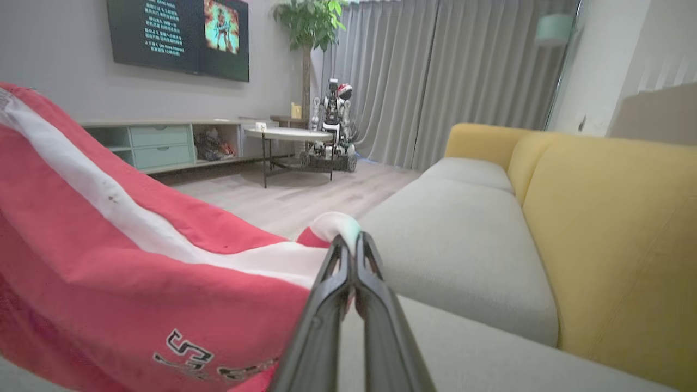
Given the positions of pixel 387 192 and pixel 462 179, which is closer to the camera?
pixel 462 179

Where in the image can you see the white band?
[338,224]

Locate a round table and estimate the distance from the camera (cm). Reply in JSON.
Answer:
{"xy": [288, 134], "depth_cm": 224.8}

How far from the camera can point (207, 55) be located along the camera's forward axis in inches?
92.50

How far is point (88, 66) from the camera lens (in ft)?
5.519

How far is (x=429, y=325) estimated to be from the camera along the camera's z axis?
0.406 meters

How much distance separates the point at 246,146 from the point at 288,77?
134.1 centimetres

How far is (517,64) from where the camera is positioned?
298.8cm

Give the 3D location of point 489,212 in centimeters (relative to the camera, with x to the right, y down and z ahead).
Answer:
(52.1, -2.3, 99.2)

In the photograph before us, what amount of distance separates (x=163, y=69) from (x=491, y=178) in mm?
2565

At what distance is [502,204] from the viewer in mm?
1129

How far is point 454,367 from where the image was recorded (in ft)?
1.088

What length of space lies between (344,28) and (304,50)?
0.773 meters

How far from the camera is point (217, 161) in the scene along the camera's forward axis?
2.416 meters

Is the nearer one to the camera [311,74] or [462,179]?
[462,179]

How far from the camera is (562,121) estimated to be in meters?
2.342

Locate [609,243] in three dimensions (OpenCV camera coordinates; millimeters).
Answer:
(474, 45, 474)

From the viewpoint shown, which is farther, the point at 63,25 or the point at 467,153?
the point at 467,153

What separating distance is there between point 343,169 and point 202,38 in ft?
5.917
